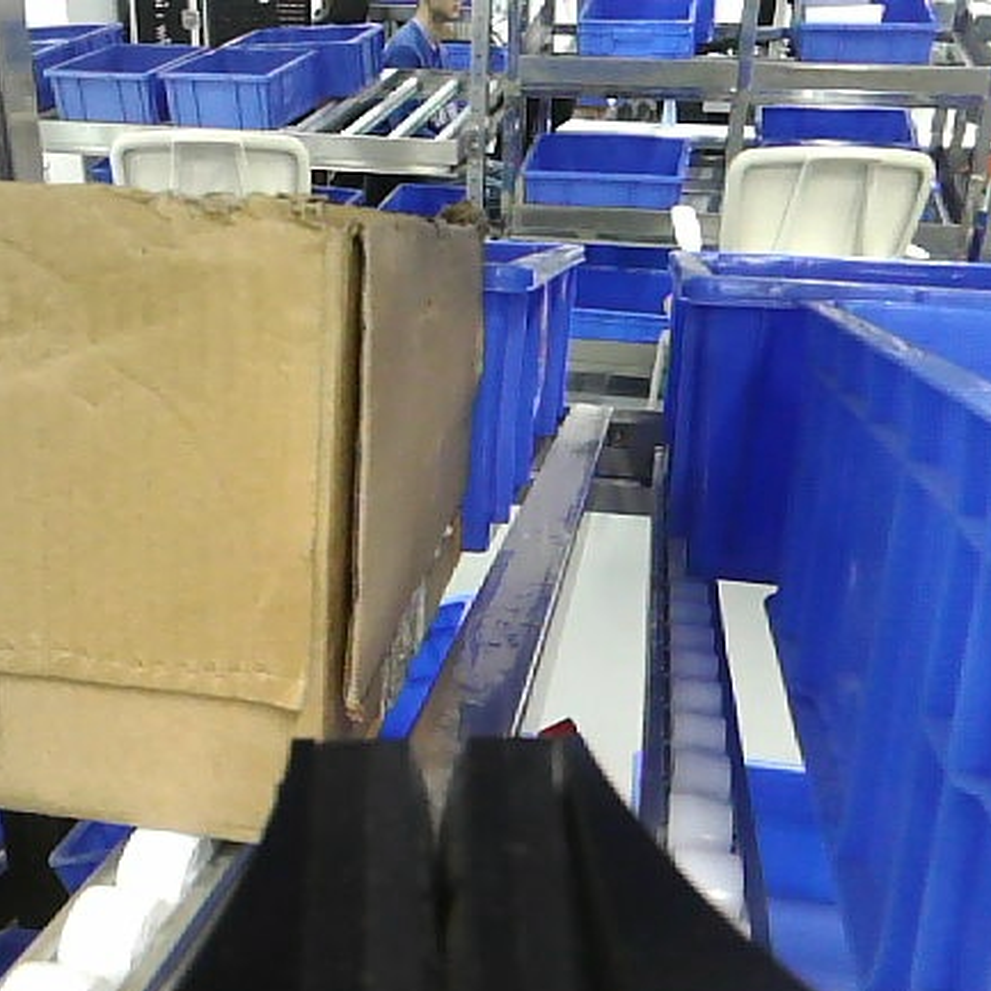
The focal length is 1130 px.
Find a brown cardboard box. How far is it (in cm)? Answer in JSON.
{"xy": [85, 470], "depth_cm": 33.4}
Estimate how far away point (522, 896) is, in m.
0.089
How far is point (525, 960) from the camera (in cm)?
8.1
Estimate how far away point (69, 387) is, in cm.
32.9
